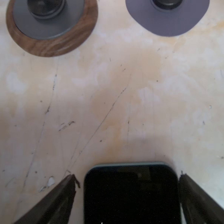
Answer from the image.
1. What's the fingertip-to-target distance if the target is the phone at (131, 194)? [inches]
0.5 inches.
